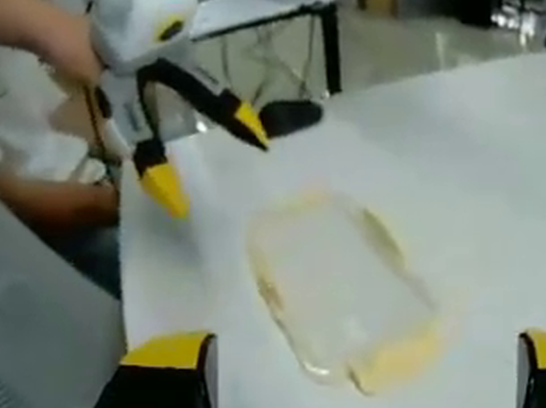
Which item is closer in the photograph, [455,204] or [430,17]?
[455,204]

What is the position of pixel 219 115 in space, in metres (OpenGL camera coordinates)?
(-0.049, 0.077, -0.328)

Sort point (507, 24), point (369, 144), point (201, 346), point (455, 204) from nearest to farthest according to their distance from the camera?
point (201, 346) → point (455, 204) → point (369, 144) → point (507, 24)

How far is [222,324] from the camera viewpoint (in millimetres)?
278

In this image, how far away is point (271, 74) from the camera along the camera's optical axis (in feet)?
3.136

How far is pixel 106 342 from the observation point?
0.900 feet

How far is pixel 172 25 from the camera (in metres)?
0.255

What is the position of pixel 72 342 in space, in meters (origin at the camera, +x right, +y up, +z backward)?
(-0.159, -0.108, -0.248)

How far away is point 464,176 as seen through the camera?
0.367 metres

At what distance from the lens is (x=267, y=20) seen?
0.554m

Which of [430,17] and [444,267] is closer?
[444,267]

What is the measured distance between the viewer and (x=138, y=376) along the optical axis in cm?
8.8

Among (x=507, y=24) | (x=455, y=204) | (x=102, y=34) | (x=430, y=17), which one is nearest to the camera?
(x=102, y=34)

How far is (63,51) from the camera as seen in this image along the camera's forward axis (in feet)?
0.882

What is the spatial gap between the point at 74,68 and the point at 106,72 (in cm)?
3.6

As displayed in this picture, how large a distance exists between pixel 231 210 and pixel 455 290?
0.754 ft

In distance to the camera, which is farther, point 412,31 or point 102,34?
point 412,31

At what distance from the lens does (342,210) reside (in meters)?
0.360

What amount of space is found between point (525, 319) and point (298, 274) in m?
0.181

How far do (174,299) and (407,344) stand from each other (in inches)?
7.30

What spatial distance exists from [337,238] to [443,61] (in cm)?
299.6

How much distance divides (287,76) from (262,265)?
0.755 m

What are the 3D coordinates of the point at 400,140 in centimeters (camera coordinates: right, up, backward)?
(15.9, 7.9, -45.0)
